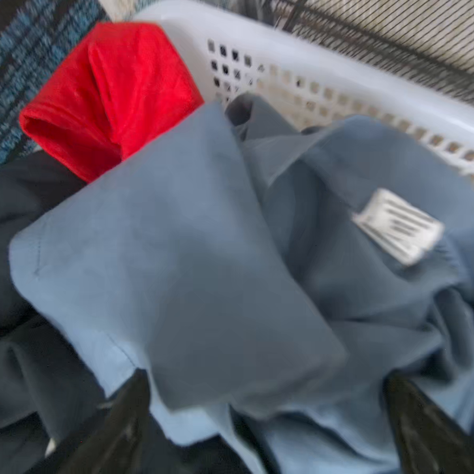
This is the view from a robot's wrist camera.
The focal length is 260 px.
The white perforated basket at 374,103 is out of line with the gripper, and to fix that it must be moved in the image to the left.
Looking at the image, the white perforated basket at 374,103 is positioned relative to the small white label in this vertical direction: up.
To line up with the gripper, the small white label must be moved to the left in this image.
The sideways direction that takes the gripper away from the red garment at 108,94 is right.
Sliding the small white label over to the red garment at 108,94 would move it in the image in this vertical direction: up.
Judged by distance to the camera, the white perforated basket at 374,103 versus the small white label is farther.
